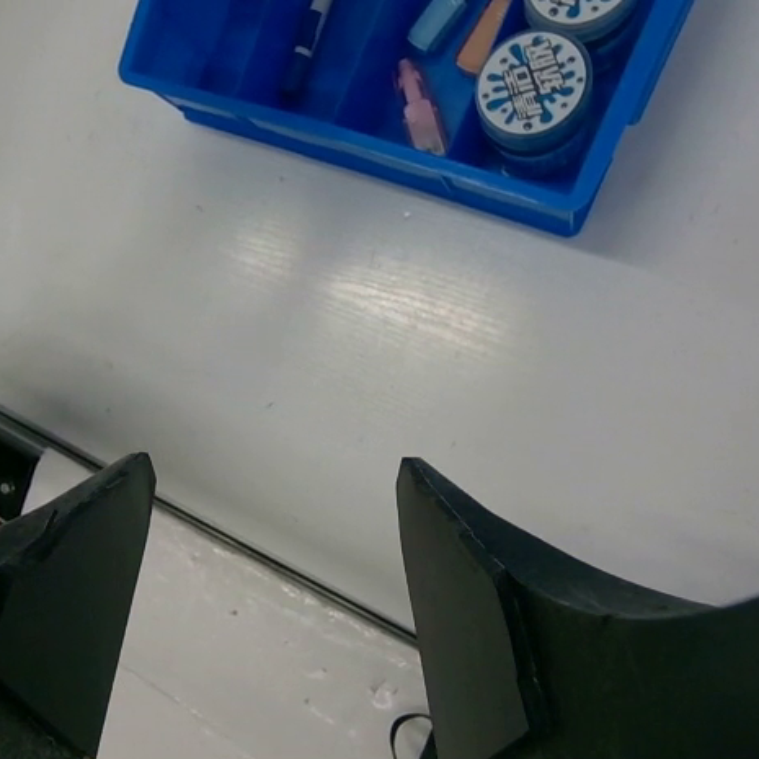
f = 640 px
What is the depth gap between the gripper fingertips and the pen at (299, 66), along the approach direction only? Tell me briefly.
About 16.5 inches along the axis.
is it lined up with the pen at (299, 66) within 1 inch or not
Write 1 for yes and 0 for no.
0
